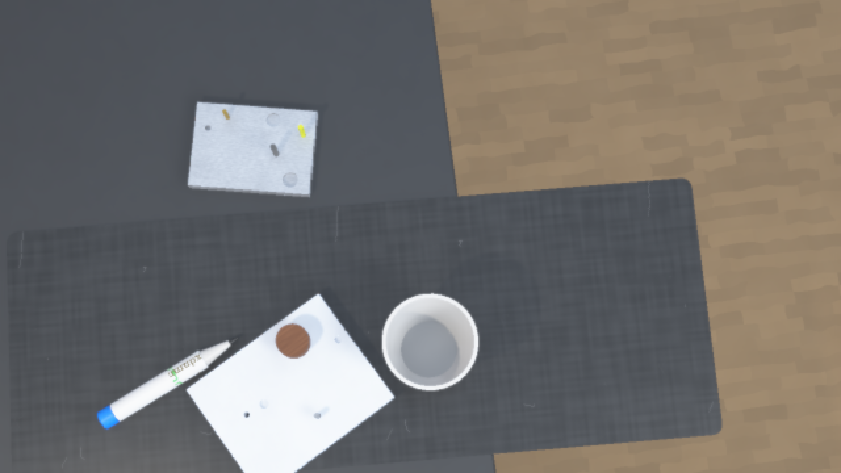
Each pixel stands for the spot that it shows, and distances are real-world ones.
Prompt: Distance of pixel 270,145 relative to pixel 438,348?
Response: 23.9cm

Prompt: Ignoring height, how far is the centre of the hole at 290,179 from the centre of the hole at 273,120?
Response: 5.8cm

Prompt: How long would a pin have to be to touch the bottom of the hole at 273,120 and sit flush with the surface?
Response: 0.4cm

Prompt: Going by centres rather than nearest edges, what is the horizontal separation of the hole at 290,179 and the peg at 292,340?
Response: 14.8cm

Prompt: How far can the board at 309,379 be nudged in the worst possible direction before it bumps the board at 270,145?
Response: 9.1cm

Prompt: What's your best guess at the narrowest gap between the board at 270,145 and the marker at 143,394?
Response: 13.2cm

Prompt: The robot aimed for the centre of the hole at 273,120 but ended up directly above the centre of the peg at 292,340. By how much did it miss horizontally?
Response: 20.4cm

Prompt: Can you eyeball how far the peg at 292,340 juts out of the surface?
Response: 2.1cm

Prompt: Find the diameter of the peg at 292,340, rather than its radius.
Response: 2.9cm

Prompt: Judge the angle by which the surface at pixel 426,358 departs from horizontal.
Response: 0 degrees

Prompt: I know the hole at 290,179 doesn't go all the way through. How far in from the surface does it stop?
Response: 0.5cm

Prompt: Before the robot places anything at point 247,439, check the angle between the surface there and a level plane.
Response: 0 degrees

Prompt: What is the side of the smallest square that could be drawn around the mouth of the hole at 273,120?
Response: 1.3cm

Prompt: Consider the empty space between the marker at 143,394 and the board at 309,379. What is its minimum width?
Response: 0.6cm

